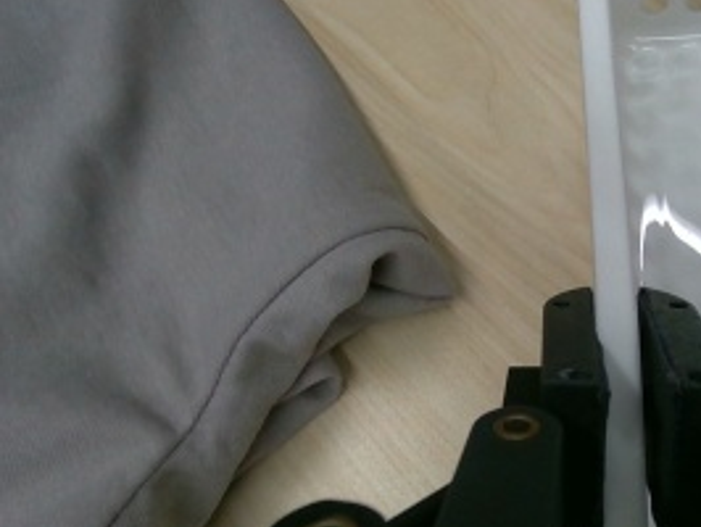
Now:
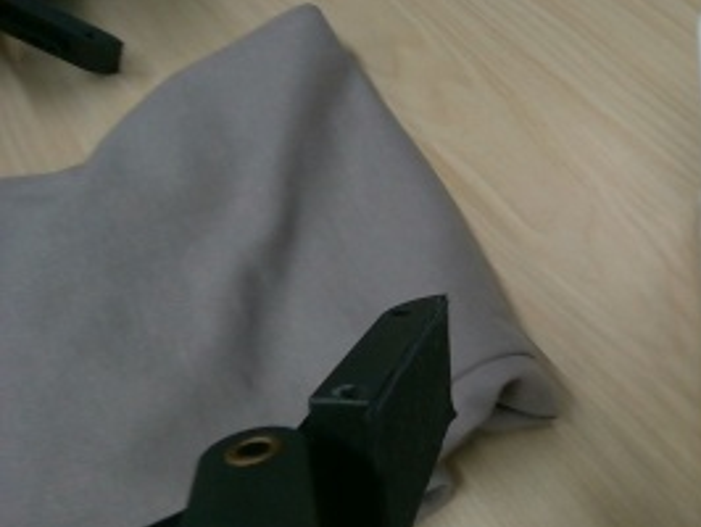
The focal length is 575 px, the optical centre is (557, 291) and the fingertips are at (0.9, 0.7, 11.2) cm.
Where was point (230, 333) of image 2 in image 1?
[63, 228]
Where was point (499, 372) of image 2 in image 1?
[369, 248]
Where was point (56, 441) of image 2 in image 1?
out of view
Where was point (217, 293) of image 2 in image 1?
[44, 184]
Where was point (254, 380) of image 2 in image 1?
[98, 279]
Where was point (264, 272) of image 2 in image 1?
[107, 160]
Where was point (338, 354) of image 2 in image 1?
[197, 244]
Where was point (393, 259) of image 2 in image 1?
[259, 137]
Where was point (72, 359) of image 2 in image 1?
out of view
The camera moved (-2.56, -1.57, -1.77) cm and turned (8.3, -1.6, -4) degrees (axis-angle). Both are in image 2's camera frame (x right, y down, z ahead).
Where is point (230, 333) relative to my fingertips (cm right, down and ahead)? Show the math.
Match in image 1: (63, 228)
Lens distortion: small
Without the rotation = (63, 228) rotated by (-8.3, 1.6, 4) degrees = (97, 279)
Disparity in x = 97 - 230 = -133 px
Pixels from centre = 97 - 557 = -460 px
Depth = (focal length · move right - pixels from centre · move ahead) / disparity = (575 · (-2.56) - (-460) · (-1.77)) / (-133) = (-1472 - 814.2) / (-133) = -2286.2 / (-133) = 17.2 cm
Right of the camera = (x - centre x) · depth / focal length = (230 - 557) · 17.2 / 575 = -9.8 cm
Down from the camera = (y - centre y) · depth / focal length = (333 - 291) · 17.2 / 575 = 1.3 cm
Offset = (right, down, depth) - fingertips = (-9.8, 1.3, 17.2) - (0.9, 0.7, 11.2) = (-10.7, 0.6, 6.0) cm
Between the fingers? no
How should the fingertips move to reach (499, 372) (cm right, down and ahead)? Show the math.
Match in image 1: (369, 248)
Lens distortion: small
Without the rotation = (369, 248) rotated by (-8.3, 1.6, 4) degrees = (387, 319)
Disparity in x = 387 - 499 = -112 px
Pixels from centre = 387 - 557 = -170 px
Depth = (focal length · move right - pixels from centre · move ahead) / disparity = (575 · (-2.56) - (-170) · (-1.77)) / (-112) = (-1472 - 300.9) / (-112) = -1772.9 / (-112) = 15.8 cm
Right of the camera = (x - centre x) · depth / focal length = (499 - 557) · 15.8 / 575 = -1.6 cm
Down from the camera = (y - centre y) · depth / focal length = (372 - 291) · 15.8 / 575 = 2.2 cm
Offset = (right, down, depth) - fingertips = (-1.6, 2.2, 15.8) - (0.9, 0.7, 11.2) = (-2.5, 1.5, 4.6) cm
Between the fingers? no
